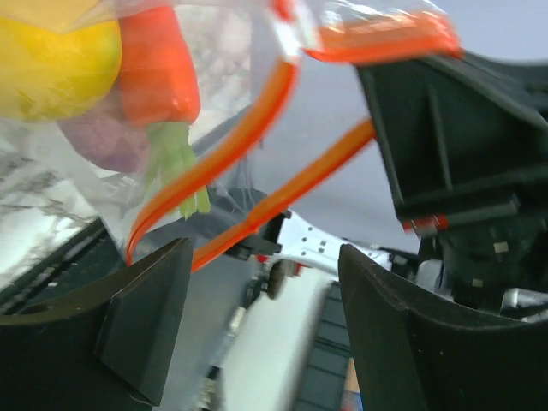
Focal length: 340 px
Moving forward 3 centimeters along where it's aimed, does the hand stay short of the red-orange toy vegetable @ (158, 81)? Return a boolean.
True
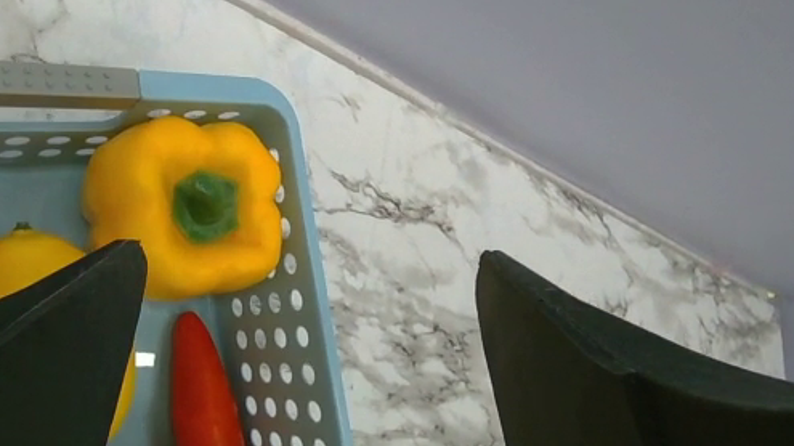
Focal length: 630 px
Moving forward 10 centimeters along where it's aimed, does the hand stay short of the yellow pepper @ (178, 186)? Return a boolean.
False
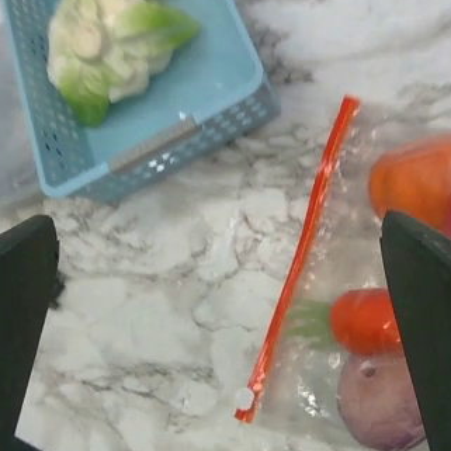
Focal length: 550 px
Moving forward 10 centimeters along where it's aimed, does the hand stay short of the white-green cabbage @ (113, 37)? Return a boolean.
True
